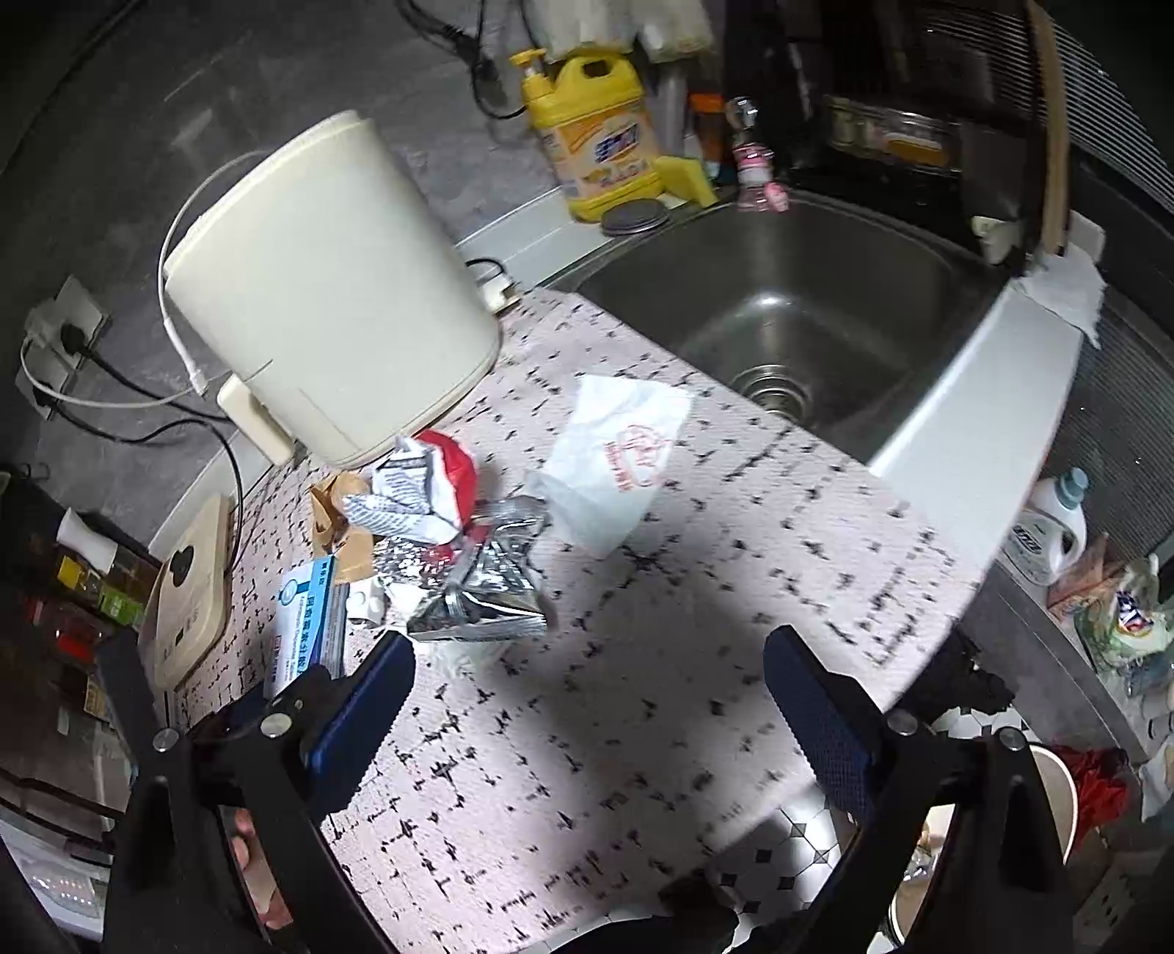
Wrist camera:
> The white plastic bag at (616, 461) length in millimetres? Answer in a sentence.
It measures roughly 109 millimeters.
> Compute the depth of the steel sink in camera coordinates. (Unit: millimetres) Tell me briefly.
About 482 millimeters from the camera.
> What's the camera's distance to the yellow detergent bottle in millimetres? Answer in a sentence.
It's 388 millimeters away.
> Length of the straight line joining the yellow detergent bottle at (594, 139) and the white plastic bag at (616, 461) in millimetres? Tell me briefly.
Around 406 millimeters.
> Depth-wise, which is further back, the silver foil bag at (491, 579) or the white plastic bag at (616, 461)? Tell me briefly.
Looks like the white plastic bag.
